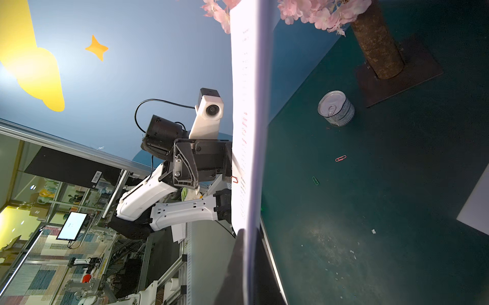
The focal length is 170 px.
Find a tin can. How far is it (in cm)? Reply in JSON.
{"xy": [335, 107], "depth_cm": 46.6}
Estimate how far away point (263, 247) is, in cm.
7.8
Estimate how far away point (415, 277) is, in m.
0.289
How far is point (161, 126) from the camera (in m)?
0.314
